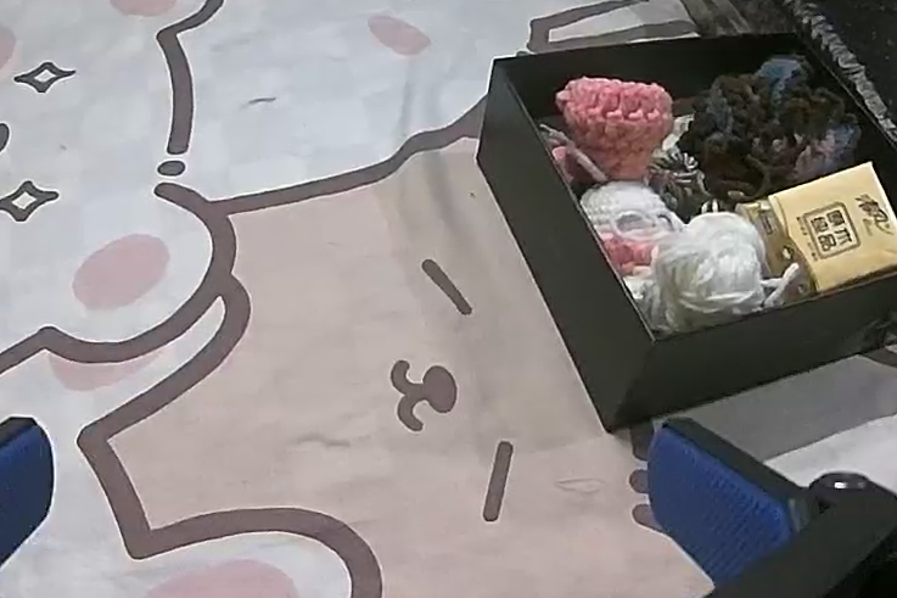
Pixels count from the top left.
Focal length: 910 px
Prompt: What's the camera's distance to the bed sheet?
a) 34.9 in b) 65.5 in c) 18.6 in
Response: c

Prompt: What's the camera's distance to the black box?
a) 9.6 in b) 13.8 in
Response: b

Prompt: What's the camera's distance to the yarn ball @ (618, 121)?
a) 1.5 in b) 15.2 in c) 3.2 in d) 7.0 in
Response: b

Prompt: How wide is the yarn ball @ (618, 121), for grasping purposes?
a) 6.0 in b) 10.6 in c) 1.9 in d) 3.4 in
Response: c

